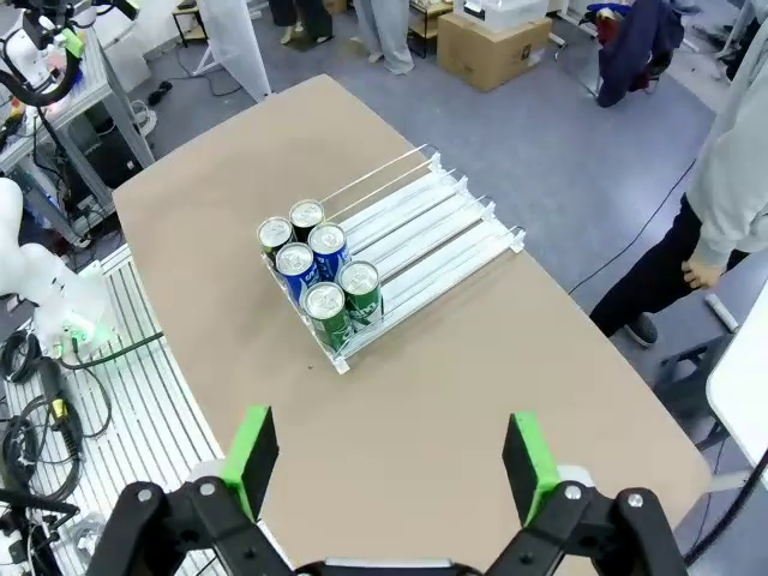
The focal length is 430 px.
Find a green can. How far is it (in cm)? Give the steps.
Position in the image: (358, 276)
Endpoints: (346, 298), (379, 288)
Apparent span = √((379 − 346)² + (298 − 288)²) = 34 px
True span ≈ 4.5 cm
Distance = focal length × true span / apparent span = 430 × 4.5 / 34 = 56.9 cm
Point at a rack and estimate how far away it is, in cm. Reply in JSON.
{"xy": [427, 234], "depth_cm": 73.7}
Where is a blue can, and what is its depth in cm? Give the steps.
Position in the image: (294, 263)
Endpoints: (284, 279), (314, 263)
Apparent span = √((314 − 284)² + (279 − 263)²) = 34 px
True span ≈ 4.6 cm
Distance = focal length × true span / apparent span = 430 × 4.6 / 34 = 58.2 cm
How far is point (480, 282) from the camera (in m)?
0.696
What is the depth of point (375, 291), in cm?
55.5
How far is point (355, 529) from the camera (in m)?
0.541
